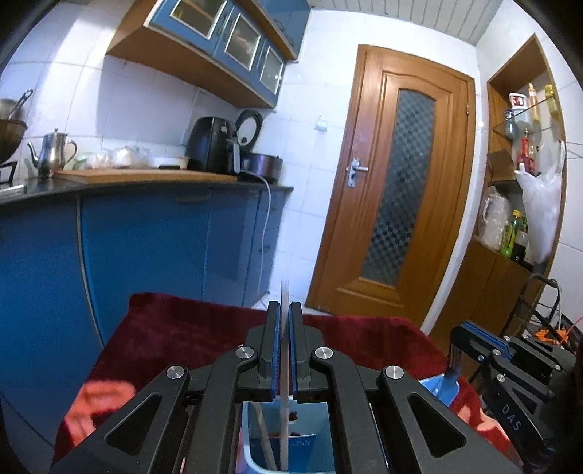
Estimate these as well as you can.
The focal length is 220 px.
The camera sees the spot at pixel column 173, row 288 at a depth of two feet.
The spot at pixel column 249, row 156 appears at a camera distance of four feet.
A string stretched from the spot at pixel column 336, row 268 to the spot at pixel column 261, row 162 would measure three feet.
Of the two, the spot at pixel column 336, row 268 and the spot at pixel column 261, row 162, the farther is the spot at pixel column 336, row 268.
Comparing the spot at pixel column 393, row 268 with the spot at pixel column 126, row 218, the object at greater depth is the spot at pixel column 393, row 268.
